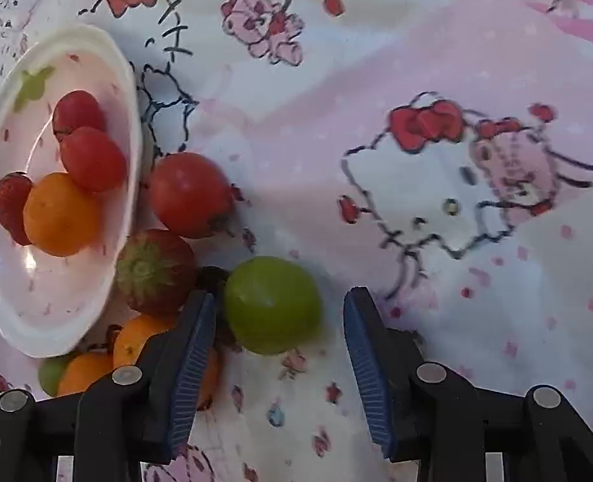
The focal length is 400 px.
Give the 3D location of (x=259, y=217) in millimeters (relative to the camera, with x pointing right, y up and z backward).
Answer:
(-13, 8, -142)

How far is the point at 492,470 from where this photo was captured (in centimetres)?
10.0

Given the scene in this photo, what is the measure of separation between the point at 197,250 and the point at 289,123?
0.061 meters

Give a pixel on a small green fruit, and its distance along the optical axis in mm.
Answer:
(51, 374), 181 mm

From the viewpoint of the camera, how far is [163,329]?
0.141 meters

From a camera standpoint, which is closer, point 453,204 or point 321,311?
point 453,204

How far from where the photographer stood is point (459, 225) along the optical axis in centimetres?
10.5

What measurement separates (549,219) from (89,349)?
20.9 centimetres

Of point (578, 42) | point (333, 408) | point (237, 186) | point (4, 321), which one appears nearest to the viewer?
point (578, 42)

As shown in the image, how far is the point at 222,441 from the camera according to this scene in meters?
0.147

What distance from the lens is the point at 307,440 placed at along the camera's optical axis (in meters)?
0.128

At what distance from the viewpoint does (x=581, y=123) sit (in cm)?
8.7

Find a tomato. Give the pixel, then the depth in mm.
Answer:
(190, 194), 134 mm

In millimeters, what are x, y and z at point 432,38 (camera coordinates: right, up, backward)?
(46, 66, -114)

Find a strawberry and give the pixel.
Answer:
(154,280)

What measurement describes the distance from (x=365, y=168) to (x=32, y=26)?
285 millimetres

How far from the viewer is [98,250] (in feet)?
0.645

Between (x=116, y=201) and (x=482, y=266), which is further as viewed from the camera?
(x=116, y=201)

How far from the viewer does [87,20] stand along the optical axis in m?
0.190

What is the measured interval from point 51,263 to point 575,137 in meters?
0.271
